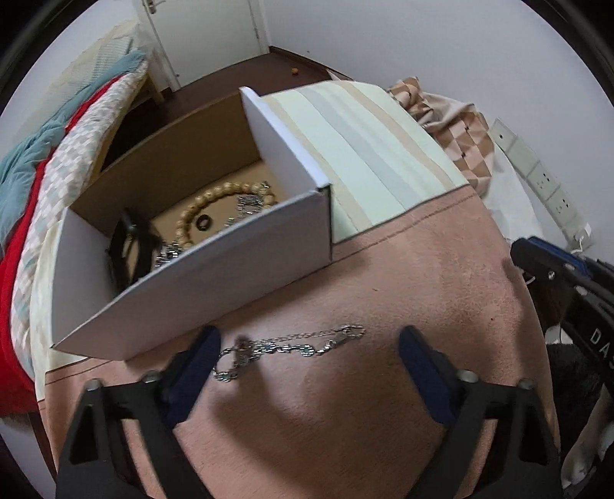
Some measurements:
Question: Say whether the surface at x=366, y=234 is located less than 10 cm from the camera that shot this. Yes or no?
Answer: no

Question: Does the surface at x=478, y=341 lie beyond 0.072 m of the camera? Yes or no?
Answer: yes

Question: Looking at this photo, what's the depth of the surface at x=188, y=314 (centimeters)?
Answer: That's 11.4 cm.

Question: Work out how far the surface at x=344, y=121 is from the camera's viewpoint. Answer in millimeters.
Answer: I'd estimate 198 mm.

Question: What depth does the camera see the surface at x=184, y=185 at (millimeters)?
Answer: 171 mm, roughly.

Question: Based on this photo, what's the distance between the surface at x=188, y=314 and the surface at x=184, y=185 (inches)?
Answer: My estimate is 4.5 in.

